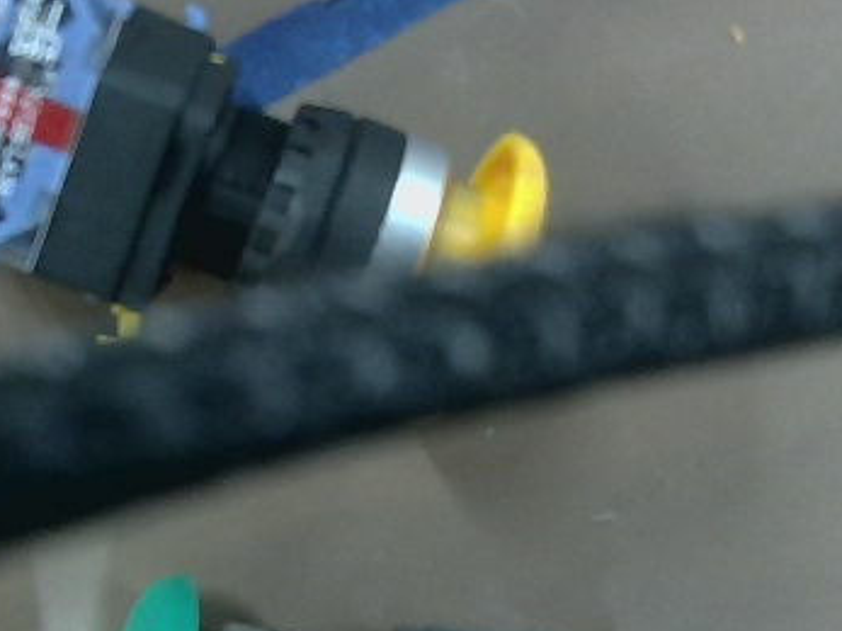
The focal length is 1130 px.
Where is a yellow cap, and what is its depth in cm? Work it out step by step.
Pixel: (493, 217)
Edges: (449, 192), (545, 216)
Apparent size = √((545 - 449)² + (216 - 192)²) = 99 px
Actual size ≈ 1.1 cm
Depth = focal length × actual size / apparent size = 1130 × 1.1 / 99 = 12.6 cm
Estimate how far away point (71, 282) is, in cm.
12.5
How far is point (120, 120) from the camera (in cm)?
12.2
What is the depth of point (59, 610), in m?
0.164
